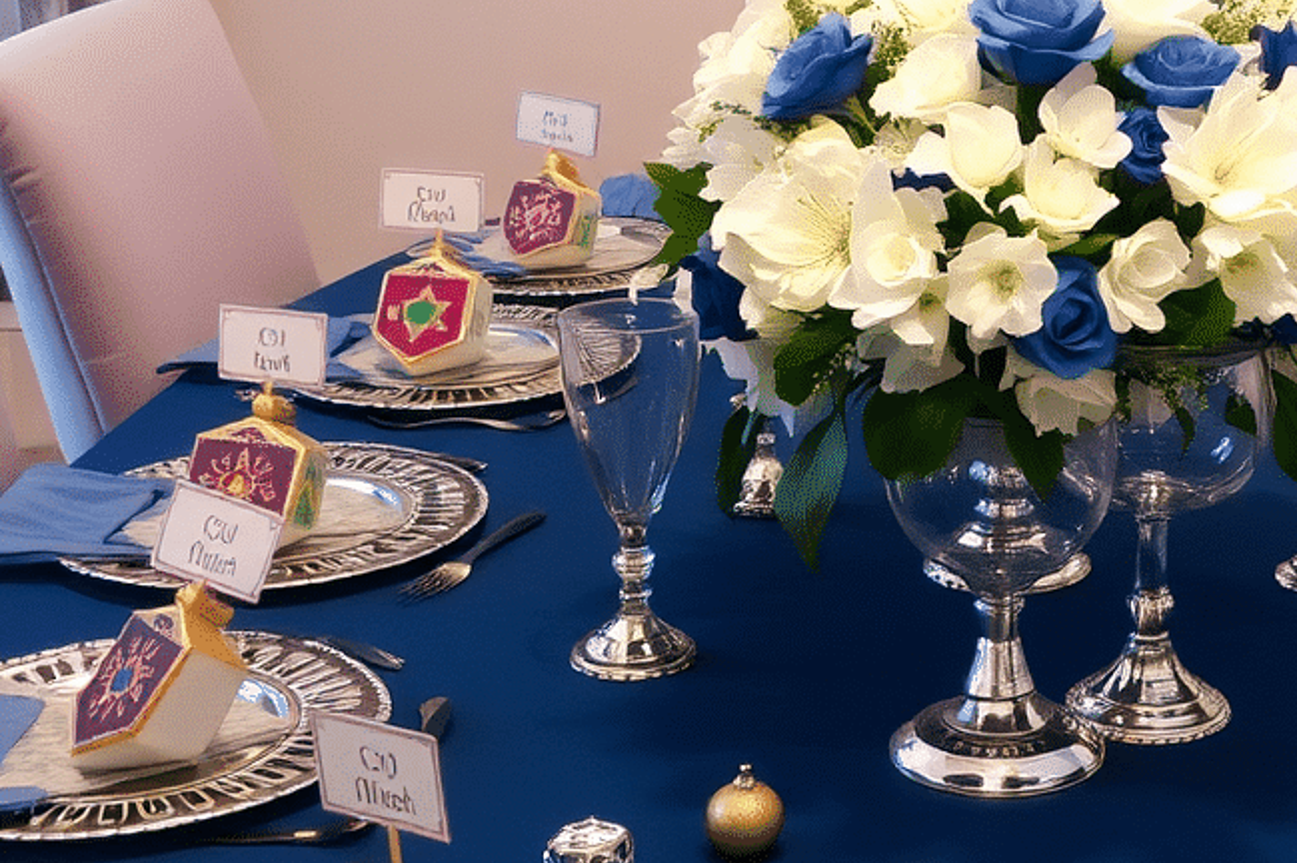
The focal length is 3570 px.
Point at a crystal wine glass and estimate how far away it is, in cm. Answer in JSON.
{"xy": [632, 456], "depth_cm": 208.7}
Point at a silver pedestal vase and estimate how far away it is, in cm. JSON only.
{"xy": [1154, 488], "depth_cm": 203.1}
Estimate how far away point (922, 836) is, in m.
1.907
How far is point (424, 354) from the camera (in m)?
2.618
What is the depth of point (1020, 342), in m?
1.842
